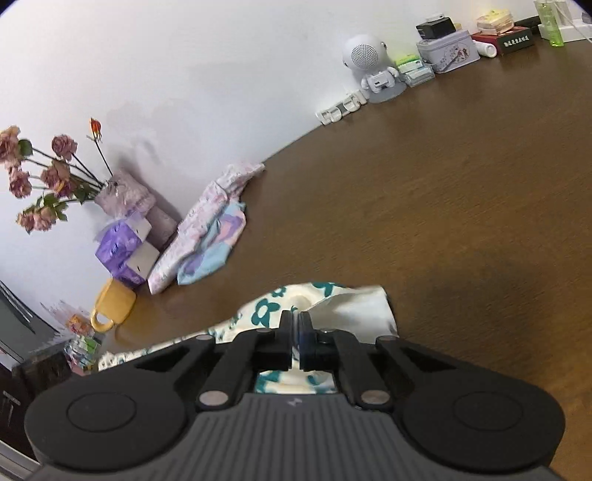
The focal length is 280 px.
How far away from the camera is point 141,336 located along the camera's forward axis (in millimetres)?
430

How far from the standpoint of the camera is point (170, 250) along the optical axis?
450mm

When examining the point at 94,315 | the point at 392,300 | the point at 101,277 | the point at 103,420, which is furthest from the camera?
the point at 101,277

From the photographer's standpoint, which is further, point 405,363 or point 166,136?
point 166,136

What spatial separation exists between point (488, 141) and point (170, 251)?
0.49 m

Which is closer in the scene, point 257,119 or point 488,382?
point 488,382

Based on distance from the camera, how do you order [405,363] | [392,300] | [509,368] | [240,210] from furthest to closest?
[240,210] > [392,300] > [509,368] > [405,363]

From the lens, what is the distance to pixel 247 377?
0.07 m

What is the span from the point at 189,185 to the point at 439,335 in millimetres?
706

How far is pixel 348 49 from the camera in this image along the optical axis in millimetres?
388

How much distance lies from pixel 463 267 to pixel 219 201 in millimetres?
440

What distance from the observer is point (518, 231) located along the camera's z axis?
0.15m

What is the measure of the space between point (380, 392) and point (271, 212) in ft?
1.19

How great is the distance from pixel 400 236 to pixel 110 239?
0.64m

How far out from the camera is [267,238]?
0.36 metres

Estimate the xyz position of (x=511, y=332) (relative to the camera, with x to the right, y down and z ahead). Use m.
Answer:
(0.123, 0.047, 0.118)

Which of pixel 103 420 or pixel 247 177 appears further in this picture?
pixel 247 177

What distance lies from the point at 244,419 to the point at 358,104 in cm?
55.1

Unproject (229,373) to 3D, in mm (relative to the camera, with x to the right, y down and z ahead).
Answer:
(-17, 32, 66)

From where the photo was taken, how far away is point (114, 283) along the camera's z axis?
552mm

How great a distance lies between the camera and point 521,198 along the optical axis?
160 millimetres

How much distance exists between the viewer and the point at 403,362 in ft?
0.23

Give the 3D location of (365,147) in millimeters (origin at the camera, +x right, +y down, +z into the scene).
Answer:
(97, -144, 360)
